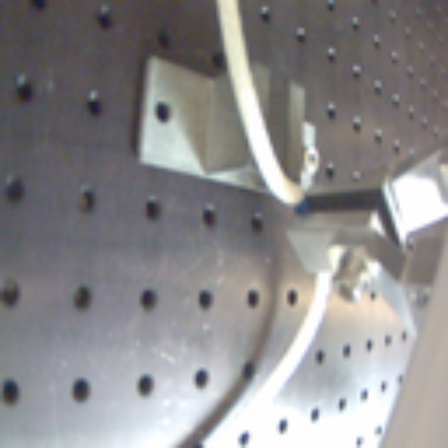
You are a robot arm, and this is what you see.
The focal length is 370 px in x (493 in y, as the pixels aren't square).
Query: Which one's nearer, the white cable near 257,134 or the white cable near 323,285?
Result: The white cable near 257,134 is closer to the camera.
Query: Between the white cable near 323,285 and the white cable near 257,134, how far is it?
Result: My estimate is 6.8 centimetres.
